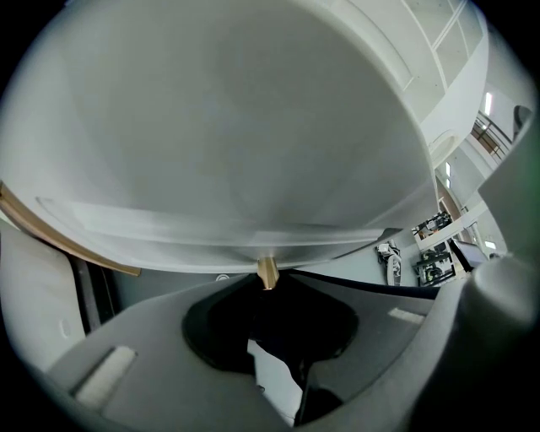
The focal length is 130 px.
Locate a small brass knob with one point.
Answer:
[267, 272]

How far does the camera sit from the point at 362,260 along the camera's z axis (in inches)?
40.95

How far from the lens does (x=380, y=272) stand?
103.7 cm

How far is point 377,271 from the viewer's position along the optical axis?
1035 millimetres

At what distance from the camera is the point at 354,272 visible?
3.069ft

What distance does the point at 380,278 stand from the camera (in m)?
0.999
